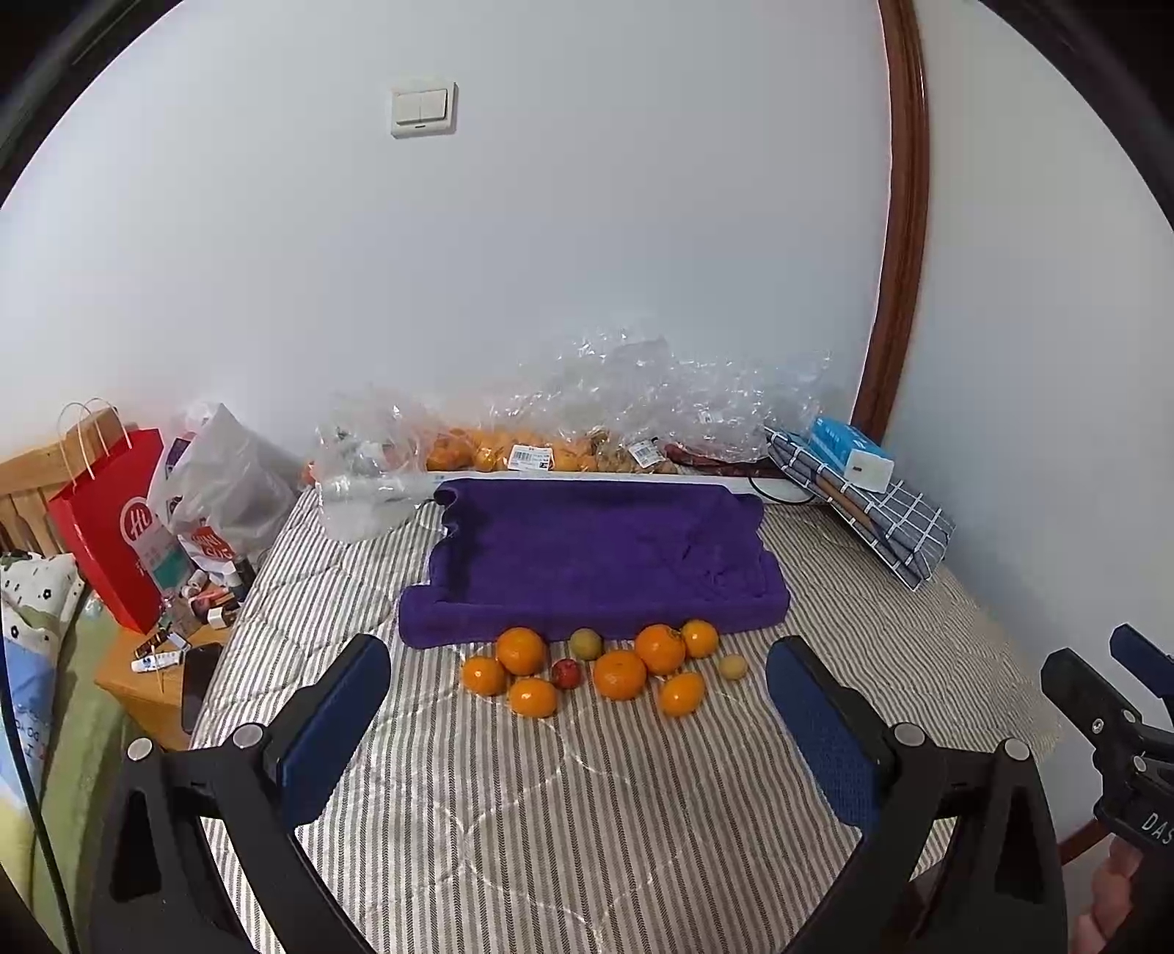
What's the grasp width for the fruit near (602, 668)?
0.04m.
